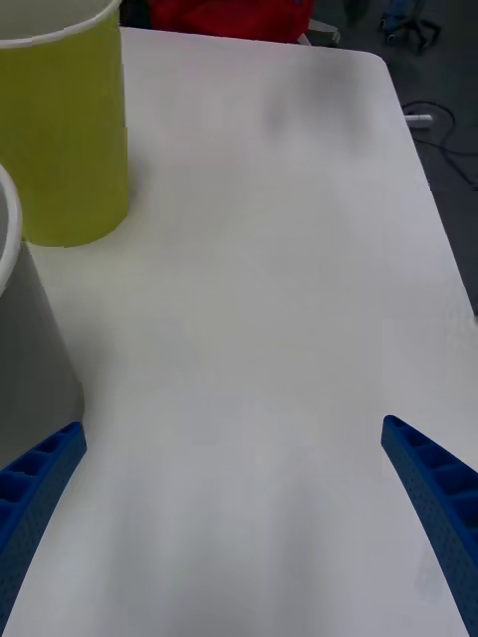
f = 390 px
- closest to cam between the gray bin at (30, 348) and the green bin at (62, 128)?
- the gray bin
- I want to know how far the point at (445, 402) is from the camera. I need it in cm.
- 40.1 centimetres
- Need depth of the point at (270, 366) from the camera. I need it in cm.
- 40.6 centimetres
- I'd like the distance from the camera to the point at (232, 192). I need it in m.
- 0.534 metres
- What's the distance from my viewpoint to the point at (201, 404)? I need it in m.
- 0.379 metres
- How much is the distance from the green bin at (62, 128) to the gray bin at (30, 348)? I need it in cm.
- 21.7 centimetres
